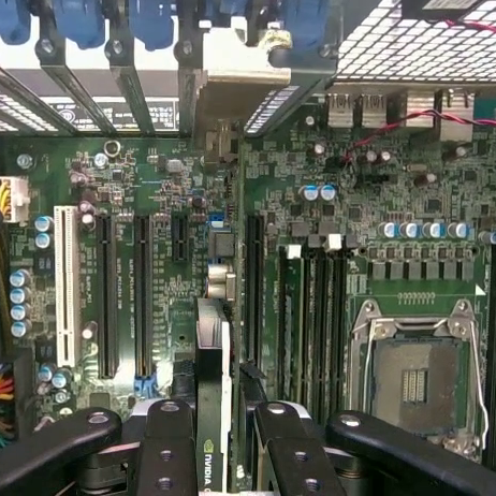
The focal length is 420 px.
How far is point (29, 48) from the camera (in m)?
0.123
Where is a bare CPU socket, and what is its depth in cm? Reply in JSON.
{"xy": [411, 372], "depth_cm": 24.4}
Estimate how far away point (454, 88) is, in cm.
20.4
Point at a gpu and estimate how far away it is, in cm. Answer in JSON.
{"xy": [214, 378], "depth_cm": 12.8}
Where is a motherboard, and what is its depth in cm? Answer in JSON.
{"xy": [174, 194], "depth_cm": 23.4}
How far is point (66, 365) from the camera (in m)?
0.225
